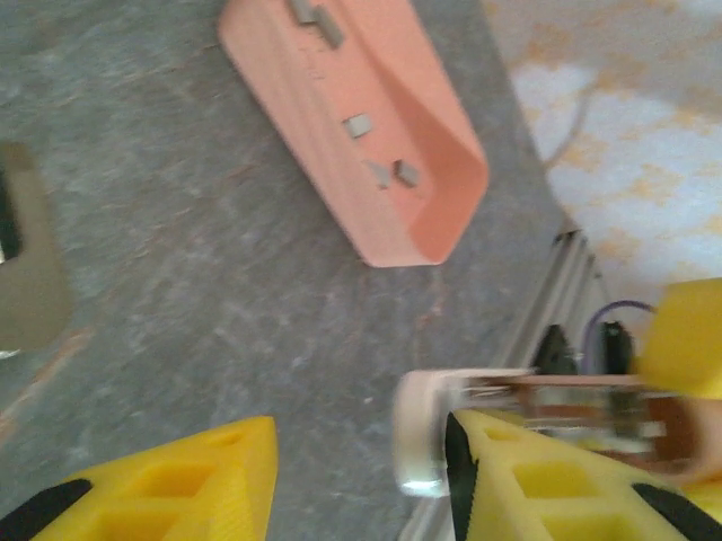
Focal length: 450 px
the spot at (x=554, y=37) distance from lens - 21 inches
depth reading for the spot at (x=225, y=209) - 8 inches
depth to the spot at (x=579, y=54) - 21 inches
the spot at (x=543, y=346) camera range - 18 inches
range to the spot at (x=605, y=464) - 3 inches
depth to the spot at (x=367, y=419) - 10 inches
